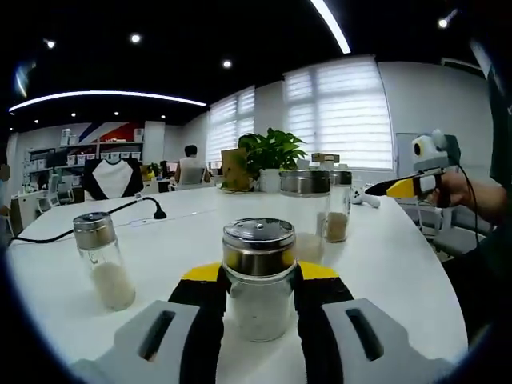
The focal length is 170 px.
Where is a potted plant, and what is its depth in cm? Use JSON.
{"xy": [273, 152], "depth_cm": 85.0}
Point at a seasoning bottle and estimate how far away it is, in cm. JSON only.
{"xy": [258, 262], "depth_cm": 8.3}
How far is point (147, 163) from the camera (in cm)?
392.0
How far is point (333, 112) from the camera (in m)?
2.13
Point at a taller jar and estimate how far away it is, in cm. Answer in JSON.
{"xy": [305, 188], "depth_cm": 15.6}
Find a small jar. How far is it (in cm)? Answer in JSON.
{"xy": [338, 215], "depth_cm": 25.2}
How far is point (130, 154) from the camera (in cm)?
344.8
